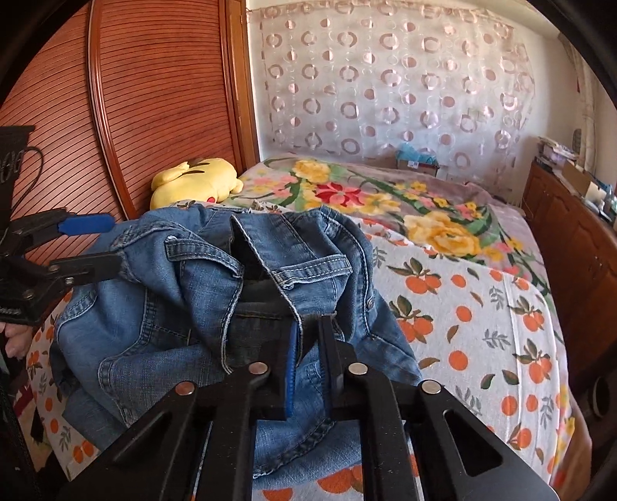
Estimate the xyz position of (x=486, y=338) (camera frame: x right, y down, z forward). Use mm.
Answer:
(308, 129, 313)

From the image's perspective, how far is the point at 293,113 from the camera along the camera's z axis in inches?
68.97

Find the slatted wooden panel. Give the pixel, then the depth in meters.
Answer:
[154,96], 0.706 meters

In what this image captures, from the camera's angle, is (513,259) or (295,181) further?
(295,181)

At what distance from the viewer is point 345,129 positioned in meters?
1.687

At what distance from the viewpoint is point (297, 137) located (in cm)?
189.2

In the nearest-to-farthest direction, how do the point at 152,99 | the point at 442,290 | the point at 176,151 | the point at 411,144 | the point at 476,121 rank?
1. the point at 442,290
2. the point at 152,99
3. the point at 176,151
4. the point at 476,121
5. the point at 411,144

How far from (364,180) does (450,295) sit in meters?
1.022

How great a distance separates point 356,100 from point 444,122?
2.232 ft

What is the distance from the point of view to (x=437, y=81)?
1.121 m

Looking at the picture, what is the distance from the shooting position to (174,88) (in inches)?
30.51

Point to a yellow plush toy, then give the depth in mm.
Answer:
[197, 183], 948 mm

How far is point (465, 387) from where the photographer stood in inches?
10.07

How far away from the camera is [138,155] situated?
76.9cm

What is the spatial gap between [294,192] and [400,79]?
1.216m

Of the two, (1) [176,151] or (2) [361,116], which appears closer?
(1) [176,151]

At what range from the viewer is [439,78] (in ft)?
3.592

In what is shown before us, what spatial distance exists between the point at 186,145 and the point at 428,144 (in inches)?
64.00

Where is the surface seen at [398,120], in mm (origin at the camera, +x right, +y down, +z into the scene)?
(682, -1073, 1470)
